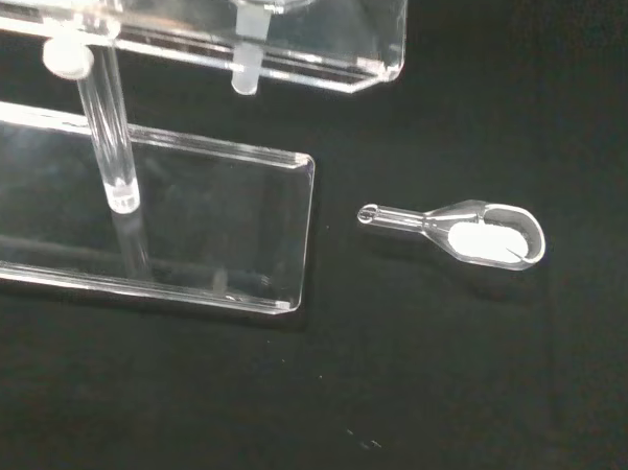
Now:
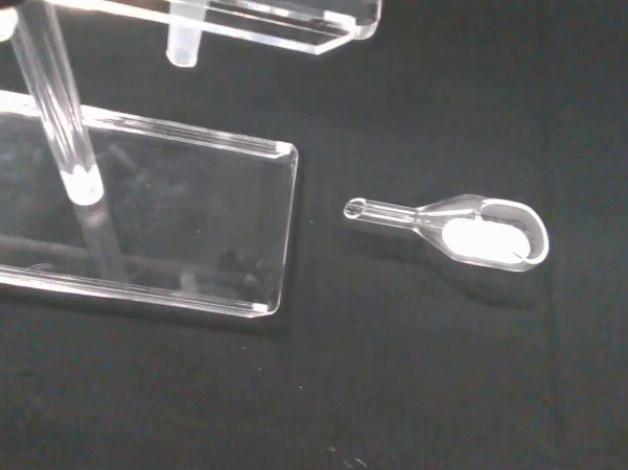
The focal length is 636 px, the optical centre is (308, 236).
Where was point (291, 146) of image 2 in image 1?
[308, 157]
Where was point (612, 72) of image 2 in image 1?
[604, 84]
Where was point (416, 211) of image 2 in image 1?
[424, 216]
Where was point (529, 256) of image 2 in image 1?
[527, 256]
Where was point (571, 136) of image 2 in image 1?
[565, 144]
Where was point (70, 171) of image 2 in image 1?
[113, 184]
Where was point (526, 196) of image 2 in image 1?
[523, 199]
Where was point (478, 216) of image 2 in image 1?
[480, 220]
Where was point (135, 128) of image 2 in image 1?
[167, 143]
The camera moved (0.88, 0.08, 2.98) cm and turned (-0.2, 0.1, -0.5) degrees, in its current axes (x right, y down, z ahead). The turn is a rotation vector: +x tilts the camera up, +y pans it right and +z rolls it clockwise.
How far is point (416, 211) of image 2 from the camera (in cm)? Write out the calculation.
In image 1: (424, 216)
Lens distortion: small
Corrected for the turn = (424, 216) rotated by (0.2, -0.1, 0.5) degrees = (423, 215)
Disparity in x = 423 − 416 = 7 px, too small to triangulate
Estimated depth ≈ 33.5 cm
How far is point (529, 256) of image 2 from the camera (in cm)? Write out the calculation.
In image 1: (527, 256)
Lens distortion: small
Corrected for the turn = (527, 256) rotated by (0.2, -0.1, 0.5) degrees = (526, 256)
Disparity in x = 526 − 529 = -3 px, too small to triangulate
Estimated depth ≈ 33.1 cm
